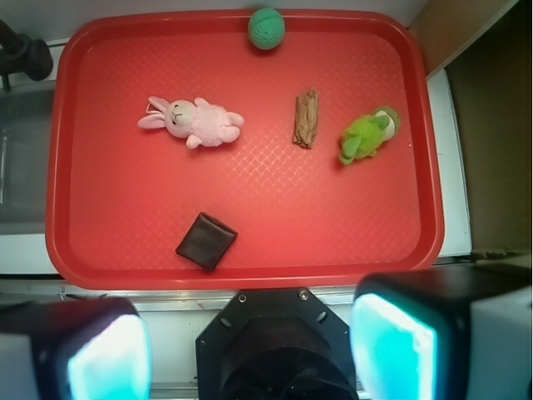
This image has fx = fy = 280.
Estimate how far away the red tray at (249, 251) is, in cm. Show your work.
Real size ≈ 41.4 cm
Edges: (50, 152), (434, 147)
Size in the image = √((434 − 50)² + (152 − 147)²) = 384 px
Distance = focal length × real size ÷ size in the image = 280 × 41.4 ÷ 384 = 30.2 cm
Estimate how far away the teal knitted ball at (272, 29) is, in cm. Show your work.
Real size ≈ 4.0 cm
Edges: (248, 29), (285, 29)
Size in the image = 285 − 248 = 37 px
Distance = focal length × real size ÷ size in the image = 280 × 4.0 ÷ 37 = 30.3 cm
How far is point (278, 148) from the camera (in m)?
0.300
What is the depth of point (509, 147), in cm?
25.0
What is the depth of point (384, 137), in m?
0.276
